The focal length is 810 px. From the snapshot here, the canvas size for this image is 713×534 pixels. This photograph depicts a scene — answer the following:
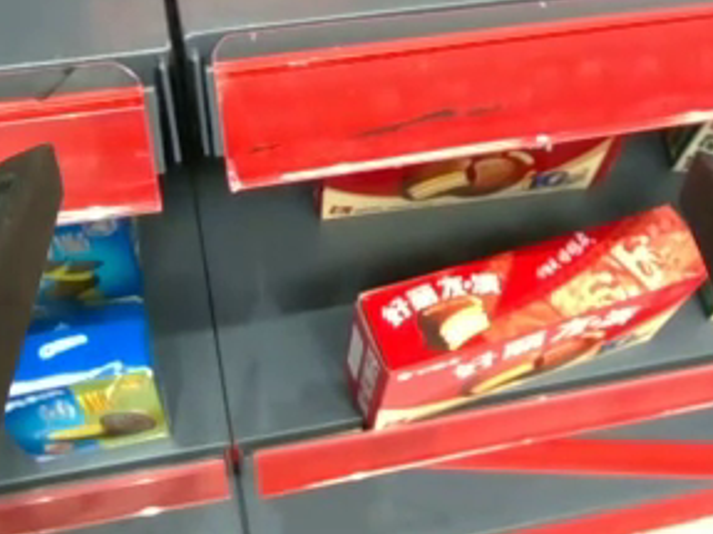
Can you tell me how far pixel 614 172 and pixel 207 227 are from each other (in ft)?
1.20

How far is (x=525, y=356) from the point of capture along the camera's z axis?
1.919 feet

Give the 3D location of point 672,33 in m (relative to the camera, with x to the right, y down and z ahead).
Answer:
(0.104, -0.078, 0.267)

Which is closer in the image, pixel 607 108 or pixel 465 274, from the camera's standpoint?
pixel 607 108

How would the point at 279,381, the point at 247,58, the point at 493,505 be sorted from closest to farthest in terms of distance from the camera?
1. the point at 247,58
2. the point at 279,381
3. the point at 493,505

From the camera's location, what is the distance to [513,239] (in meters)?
0.69

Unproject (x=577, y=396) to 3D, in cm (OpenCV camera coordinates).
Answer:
(17.1, 9.9, 64.8)

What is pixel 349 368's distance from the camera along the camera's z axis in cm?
61.2

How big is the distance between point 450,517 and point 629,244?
494mm

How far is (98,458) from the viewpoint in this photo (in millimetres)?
578

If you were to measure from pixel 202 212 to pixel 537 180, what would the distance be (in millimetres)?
290

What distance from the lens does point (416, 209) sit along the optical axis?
69.7cm

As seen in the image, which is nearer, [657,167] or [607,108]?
[607,108]

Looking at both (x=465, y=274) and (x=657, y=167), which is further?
(x=657, y=167)

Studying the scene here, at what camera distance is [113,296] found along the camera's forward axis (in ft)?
1.91

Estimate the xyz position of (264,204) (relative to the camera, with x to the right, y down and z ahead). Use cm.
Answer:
(-7.9, -5.4, 68.5)

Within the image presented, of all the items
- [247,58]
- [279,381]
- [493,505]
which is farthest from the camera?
[493,505]

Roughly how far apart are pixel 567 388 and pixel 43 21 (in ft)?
1.68

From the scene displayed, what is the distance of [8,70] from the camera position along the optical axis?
0.742 feet

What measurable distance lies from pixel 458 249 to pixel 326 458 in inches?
7.94

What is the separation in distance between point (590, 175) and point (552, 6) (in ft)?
1.56

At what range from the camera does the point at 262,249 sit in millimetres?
669

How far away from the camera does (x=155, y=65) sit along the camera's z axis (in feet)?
0.78
